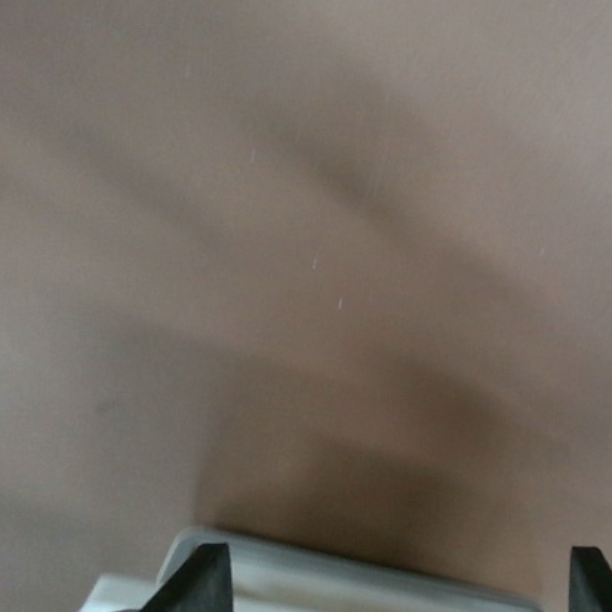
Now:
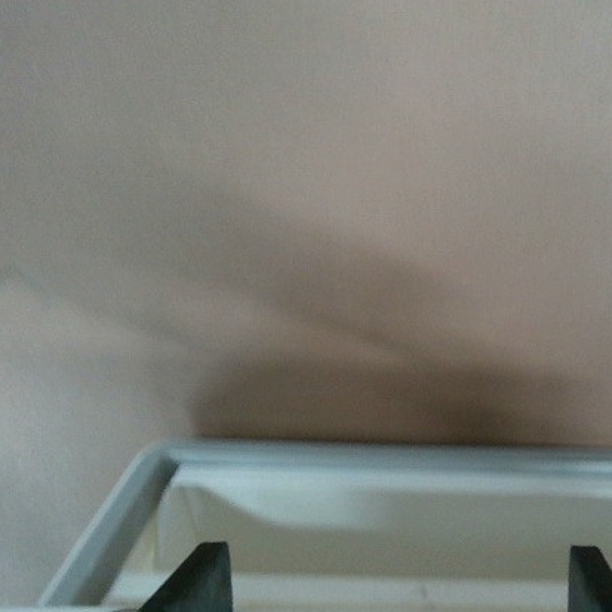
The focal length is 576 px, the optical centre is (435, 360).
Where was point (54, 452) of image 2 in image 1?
[98, 510]
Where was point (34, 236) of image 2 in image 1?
[147, 393]
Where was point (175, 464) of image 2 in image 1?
hidden
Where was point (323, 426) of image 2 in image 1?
[313, 540]
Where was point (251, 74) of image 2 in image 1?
[341, 357]
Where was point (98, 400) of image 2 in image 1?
[150, 490]
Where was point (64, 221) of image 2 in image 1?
[173, 391]
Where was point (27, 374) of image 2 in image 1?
[101, 463]
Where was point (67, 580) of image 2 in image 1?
out of view
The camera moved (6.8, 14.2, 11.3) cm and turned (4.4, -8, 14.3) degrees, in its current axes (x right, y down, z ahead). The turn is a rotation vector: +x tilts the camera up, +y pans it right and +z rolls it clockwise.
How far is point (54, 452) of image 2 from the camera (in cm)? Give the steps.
Match in image 1: (98, 510)
Lens distortion: small
Corrected for the turn = (98, 510) rotated by (-4.4, 8, -14.3) degrees = (240, 614)
Disparity in x = 240 - 54 = 186 px
Pixels from centre = 240 - 435 = -195 px
Depth = (focal length * move right - pixels from centre * move ahead) / disparity = (576 * 6.8 - (-195) * 11.3) / 186 = (3916.8 - (-2203.5)) / 186 = 6120.3 / 186 = 32.9 cm
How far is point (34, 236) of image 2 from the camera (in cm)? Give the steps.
Match in image 1: (147, 393)
Lens distortion: small
Corrected for the turn = (147, 393) rotated by (-4.4, 8, -14.3) degrees = (259, 492)
Disparity in y = 492 - 236 = 256 px
Pixels from centre = 492 - 360 = 132 px
Depth = (focal length * move down - pixels from centre * move ahead) / disparity = (576 * 14.2 - 132 * 11.3) / 256 = (8179.2 - 1491.6) / 256 = 6687.6 / 256 = 26.1 cm
